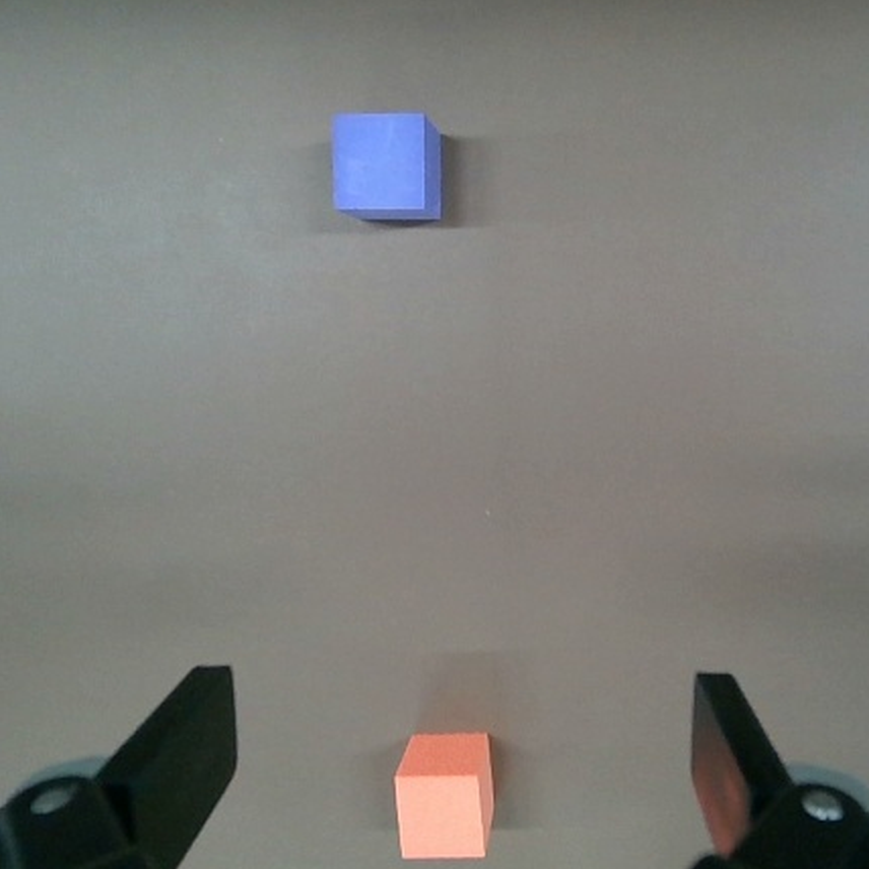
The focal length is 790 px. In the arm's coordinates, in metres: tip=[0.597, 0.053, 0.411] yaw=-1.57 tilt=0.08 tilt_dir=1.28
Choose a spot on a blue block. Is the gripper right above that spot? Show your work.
Blue block: pixel (384, 153)
Going straight down, the gripper lands at: (546, 429)
Gap right in the picture ≈ -0.098 m
Gap up in the picture ≈ 0.186 m
Picture right, in the arm's axes = (cos(yaw), sin(yaw)) = (cos(-1.57), sin(-1.57)) = (0.001, -1.000)
Picture up, in the arm's axes = (-sin(yaw), cos(yaw)) = (1.000, 0.001)
Move = gap right × picture right + gap up × picture up = -0.098 × (0.001, -1.000) + 0.186 × (1.000, 0.001) = (0.186, 0.098) m
Goal = tip + move = (0.597, 0.053) + (0.186, 0.098) = (0.783, 0.151) m
Distance to move = √(0.186² + 0.098²) = 0.210 m
Lined up (within 0.02 m)? 0.210 ≥ 0.02, so no
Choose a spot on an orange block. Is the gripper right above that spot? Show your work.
Orange block: pixel (443, 774)
Going straight down, the gripper lands at: (546, 429)
Gap right in the picture ≈ -0.073 m
Gap up in the picture ≈ -0.243 m
Picture right, in the arm's axes = (cos(yaw), sin(yaw)) = (cos(-1.57), sin(-1.57)) = (0.001, -1.000)
Picture up, in the arm's axes = (-sin(yaw), cos(yaw)) = (1.000, 0.001)
Move = gap right × picture right + gap up × picture up = -0.073 × (0.001, -1.000) + (-0.243) × (1.000, 0.001) = (-0.243, 0.073) m
Goal = tip + move = (0.597, 0.053) + (-0.243, 0.073) = (0.354, 0.126) m
Distance to move = √((-0.243)² + 0.073²) = 0.254 m
Lined up (within 0.02 m)? 0.254 ≥ 0.02, so no
